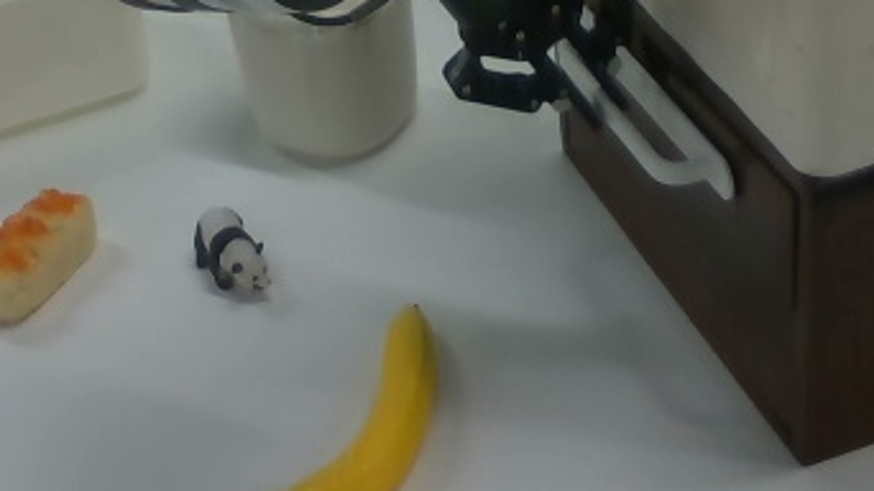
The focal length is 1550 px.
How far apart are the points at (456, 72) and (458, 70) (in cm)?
0.3
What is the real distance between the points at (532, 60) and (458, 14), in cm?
6.3
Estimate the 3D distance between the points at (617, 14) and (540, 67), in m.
0.055
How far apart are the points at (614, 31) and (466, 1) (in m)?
0.112
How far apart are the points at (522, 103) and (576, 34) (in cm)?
5.5
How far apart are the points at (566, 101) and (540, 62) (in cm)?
4.6
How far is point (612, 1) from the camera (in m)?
0.911
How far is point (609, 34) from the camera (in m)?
0.924
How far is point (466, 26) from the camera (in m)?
0.886
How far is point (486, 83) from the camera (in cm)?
91.6
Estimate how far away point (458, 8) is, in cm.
87.0
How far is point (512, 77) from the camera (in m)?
0.944
